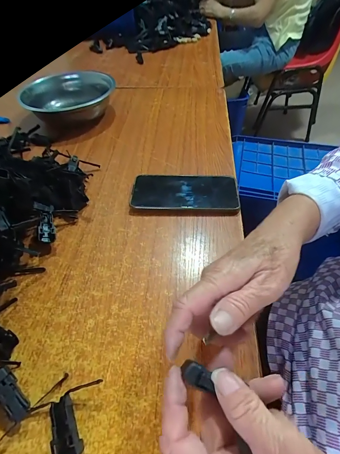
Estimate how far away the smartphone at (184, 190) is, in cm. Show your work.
Edges: (131, 192), (238, 194)
Physical size across the line of sight ≈ 17.0 cm
Apparent size = √((238 - 131)² + (194 - 192)²) = 107 px
Focal length ≈ 250 px
Depth = focal length · physical size / apparent size = 250 · 17.0 / 107 = 39.7 cm
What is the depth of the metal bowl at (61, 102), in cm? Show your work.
Edges: (19, 103), (116, 86)
Physical size across the line of sight ≈ 23.7 cm
Apparent size = √((116 - 19)² + (103 - 86)²) = 98 px
Depth = focal length · physical size / apparent size = 250 · 23.7 / 98 = 60.5 cm
